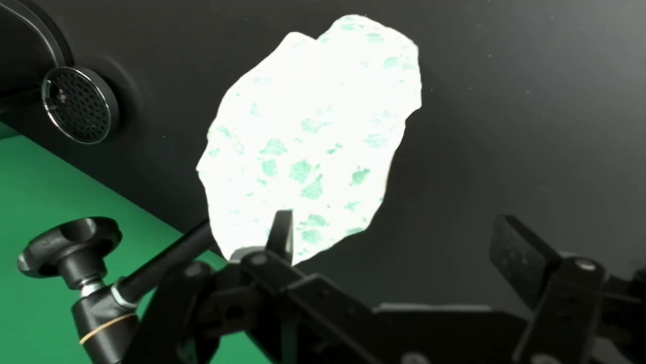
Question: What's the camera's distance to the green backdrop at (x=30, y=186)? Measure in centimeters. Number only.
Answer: 69

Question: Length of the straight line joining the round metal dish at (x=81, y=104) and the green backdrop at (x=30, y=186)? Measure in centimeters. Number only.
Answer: 39

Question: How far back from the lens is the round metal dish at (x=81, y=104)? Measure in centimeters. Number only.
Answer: 43

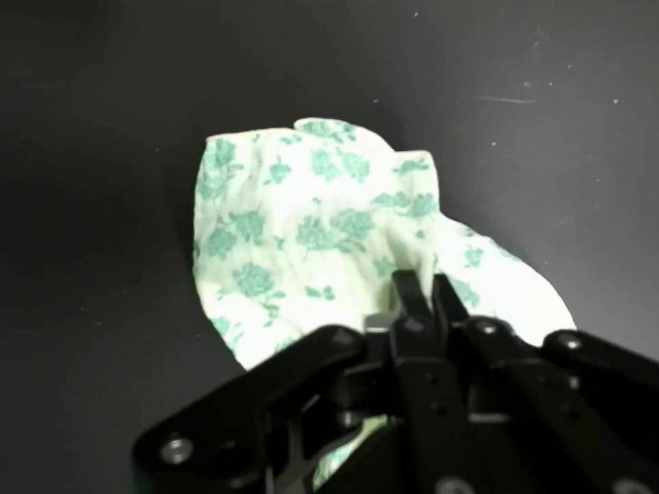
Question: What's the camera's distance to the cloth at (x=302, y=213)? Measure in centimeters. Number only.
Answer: 20

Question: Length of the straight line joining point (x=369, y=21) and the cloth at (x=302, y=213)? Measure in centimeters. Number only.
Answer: 9

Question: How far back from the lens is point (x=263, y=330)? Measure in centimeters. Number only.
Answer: 21

